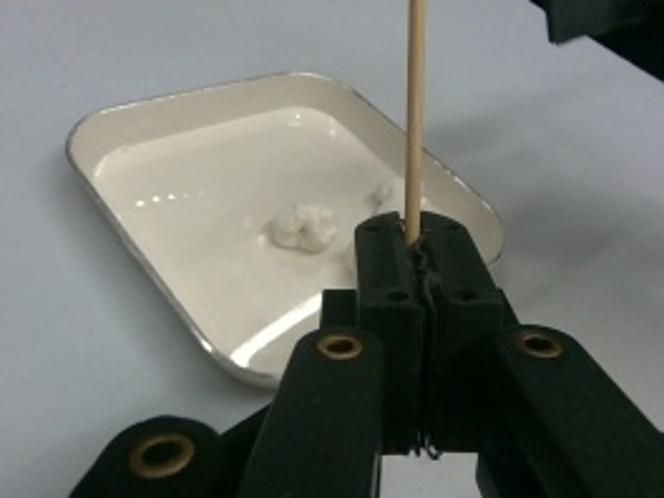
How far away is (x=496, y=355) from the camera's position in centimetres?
7.0

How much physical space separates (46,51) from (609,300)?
12.16 inches

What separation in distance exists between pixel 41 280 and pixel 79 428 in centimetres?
5.8

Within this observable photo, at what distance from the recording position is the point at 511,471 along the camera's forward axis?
69 mm

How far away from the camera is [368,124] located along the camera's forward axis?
0.28 m

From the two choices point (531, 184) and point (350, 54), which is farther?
point (350, 54)

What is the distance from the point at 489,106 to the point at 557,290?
155mm

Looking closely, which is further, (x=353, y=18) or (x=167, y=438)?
(x=353, y=18)

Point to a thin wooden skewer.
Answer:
[416,91]

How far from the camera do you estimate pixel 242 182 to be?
24.8 centimetres

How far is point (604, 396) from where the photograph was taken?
0.202 feet

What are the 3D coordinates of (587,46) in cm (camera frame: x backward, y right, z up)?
(-48.4, 23.3, 18.5)

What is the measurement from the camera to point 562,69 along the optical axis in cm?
43.2

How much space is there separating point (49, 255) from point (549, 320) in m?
0.20

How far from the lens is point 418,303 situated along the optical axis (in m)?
0.08

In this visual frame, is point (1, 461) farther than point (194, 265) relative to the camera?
No

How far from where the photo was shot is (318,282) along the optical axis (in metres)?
0.22

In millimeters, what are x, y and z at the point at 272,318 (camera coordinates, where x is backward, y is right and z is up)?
(-203, -22, -25)
